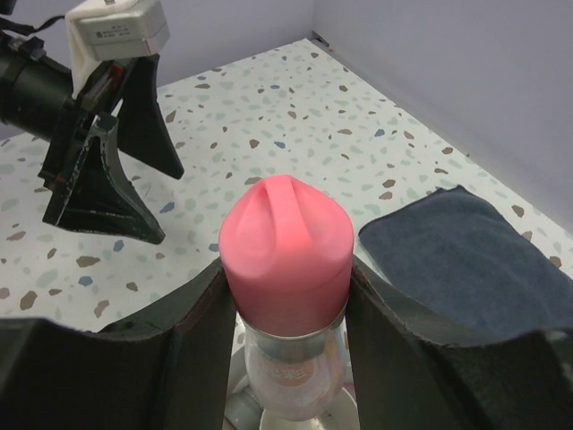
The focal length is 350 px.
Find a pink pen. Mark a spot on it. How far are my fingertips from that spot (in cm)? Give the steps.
Where the fingertips would meet: at (290, 262), depth ≈ 14.9 cm
Pink pen: at (287, 236), depth ≈ 9.7 cm
Forward = object depth - fingertip depth = 9.7 - 14.9 = -5.2 cm
Right of the fingertips ≈ 0.0 cm
Down from the fingertips ≈ -1.3 cm
Distance = √(forward² + right² + down²) = √((-5.2)² + 0.0² + (-1.3)²) = 5.4 cm
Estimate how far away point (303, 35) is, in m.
0.732
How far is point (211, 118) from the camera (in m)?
0.548
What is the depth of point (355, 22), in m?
0.620
